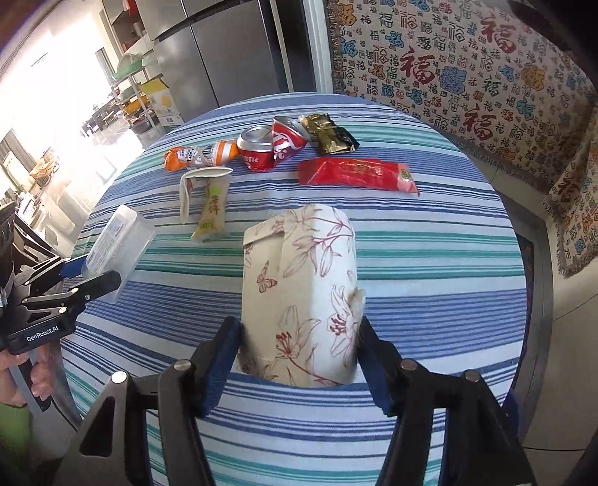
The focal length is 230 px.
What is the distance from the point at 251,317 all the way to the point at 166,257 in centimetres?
17.1

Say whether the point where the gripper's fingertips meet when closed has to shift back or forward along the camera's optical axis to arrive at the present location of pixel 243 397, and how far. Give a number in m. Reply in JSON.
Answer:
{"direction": "forward", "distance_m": 0.020}

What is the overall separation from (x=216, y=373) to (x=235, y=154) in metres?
0.251

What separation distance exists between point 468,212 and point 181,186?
0.314 m

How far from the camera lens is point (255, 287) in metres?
0.107

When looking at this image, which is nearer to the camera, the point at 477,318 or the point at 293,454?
the point at 293,454

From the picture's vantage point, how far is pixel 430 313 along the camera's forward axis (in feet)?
0.524

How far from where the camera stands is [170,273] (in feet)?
0.696

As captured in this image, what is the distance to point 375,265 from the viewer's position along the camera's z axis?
18.7 centimetres

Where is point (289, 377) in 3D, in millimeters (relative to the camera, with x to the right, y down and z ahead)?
(-2, 46, 81)

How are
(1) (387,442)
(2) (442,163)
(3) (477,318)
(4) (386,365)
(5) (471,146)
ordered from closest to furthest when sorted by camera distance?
1. (4) (386,365)
2. (1) (387,442)
3. (3) (477,318)
4. (2) (442,163)
5. (5) (471,146)

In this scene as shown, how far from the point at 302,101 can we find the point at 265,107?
0.072m

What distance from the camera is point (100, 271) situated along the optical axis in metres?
0.151

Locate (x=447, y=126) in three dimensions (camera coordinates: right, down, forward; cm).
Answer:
(52.9, -45.4, 56.2)

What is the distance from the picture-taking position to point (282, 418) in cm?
13.9

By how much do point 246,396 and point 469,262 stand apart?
0.757 feet

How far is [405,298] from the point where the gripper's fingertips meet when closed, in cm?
9.8

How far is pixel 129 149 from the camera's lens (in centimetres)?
213.3

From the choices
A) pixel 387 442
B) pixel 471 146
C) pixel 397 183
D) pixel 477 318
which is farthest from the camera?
pixel 471 146

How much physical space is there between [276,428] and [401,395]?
12.1 centimetres

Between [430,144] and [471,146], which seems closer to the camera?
[430,144]

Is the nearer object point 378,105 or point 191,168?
point 191,168

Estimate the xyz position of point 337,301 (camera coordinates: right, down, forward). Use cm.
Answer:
(1.7, 1.7, 9.1)

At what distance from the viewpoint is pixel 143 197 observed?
286mm

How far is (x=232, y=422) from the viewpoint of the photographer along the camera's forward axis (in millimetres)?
139

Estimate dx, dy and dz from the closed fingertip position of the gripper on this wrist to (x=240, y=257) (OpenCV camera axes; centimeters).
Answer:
(-5.2, -3.8, 8.0)

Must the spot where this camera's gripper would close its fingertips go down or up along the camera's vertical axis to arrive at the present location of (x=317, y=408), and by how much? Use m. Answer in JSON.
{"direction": "down", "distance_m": 0.072}
